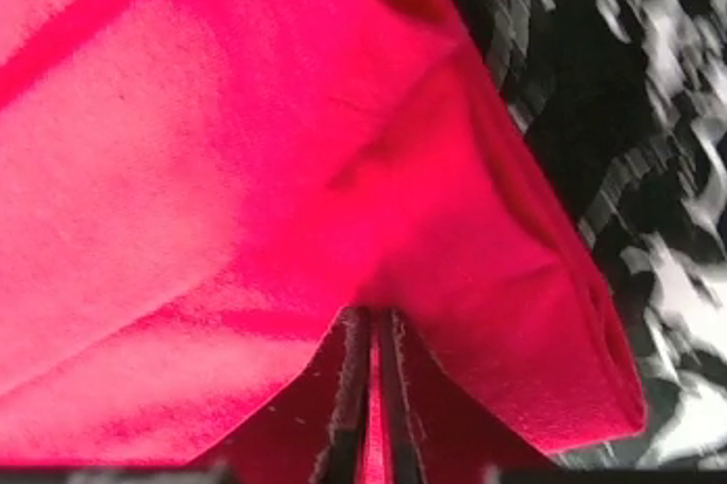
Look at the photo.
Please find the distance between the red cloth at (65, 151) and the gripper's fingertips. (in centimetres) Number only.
6

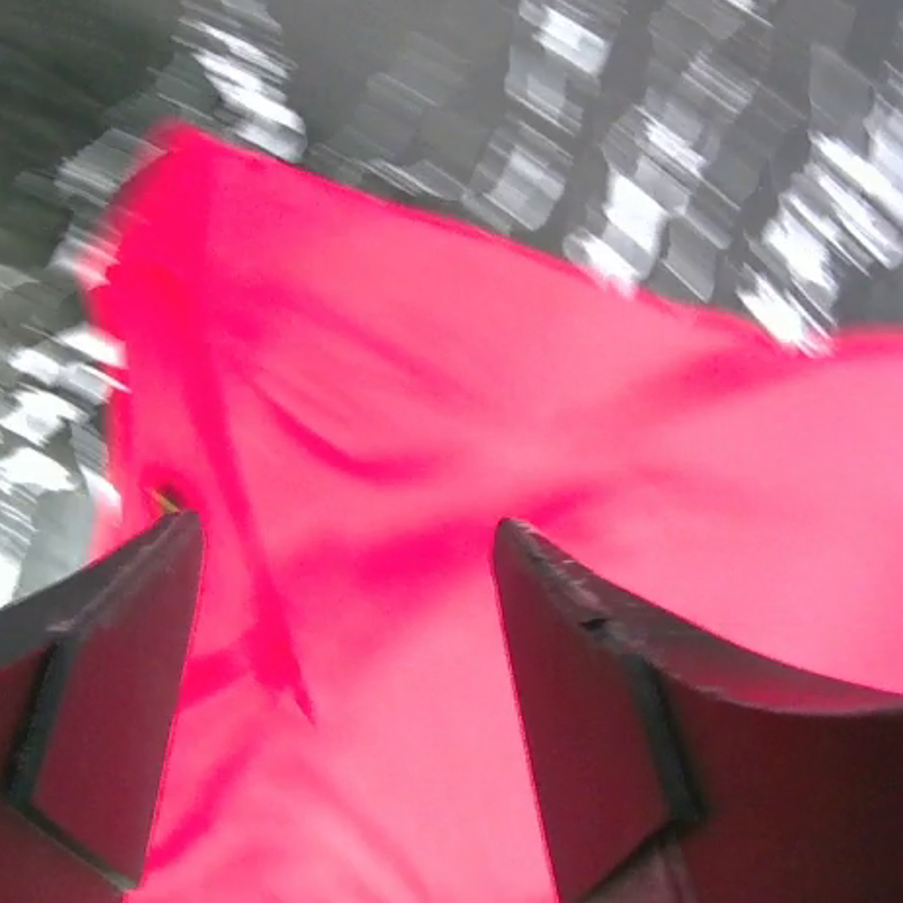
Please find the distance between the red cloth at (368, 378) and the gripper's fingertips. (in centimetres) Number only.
14

